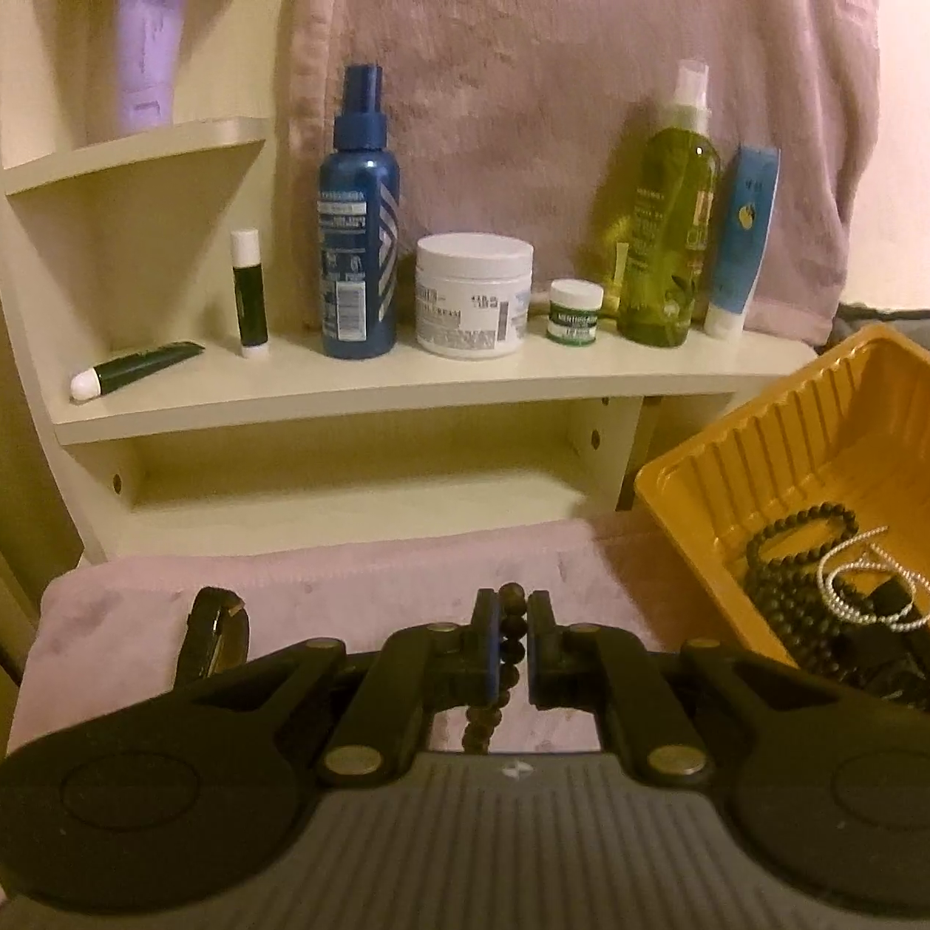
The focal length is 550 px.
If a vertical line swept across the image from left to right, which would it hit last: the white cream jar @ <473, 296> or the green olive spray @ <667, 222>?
the green olive spray
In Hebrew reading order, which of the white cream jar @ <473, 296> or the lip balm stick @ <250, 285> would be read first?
the white cream jar
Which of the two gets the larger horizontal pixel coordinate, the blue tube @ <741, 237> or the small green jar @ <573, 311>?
the blue tube
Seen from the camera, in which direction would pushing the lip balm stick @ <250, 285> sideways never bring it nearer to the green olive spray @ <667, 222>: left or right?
left
